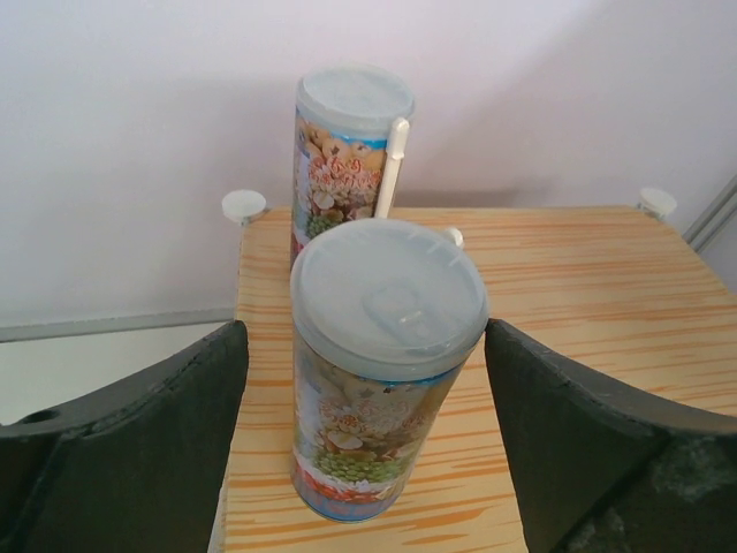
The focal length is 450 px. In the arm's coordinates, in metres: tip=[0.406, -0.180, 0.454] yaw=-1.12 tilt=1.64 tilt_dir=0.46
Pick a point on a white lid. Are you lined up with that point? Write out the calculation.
White lid: pixel (389, 302)
Spot straight below the gripper: (365, 333)
Offset right in the image ≈ 0.006 m
Offset up in the image ≈ 0.001 m
Image right, in the arm's axes = (cos(yaw), sin(yaw)) = (cos(-1.12), sin(-1.12)) = (0.436, -0.900)
Image up, in the arm's axes = (-sin(yaw), cos(yaw)) = (0.900, 0.436)
Move = offset right × image right + offset up × image up = 0.006 × (0.436, -0.900) + 0.001 × (0.900, 0.436) = (0.004, -0.005) m
Target = tip + move = (0.406, -0.180) + (0.004, -0.005) = (0.410, -0.185) m
Distance to move = √(0.004² + (-0.005)²) = 0.006 m
Lined up (within 0.02 m)? 0.006 < 0.02, so yes
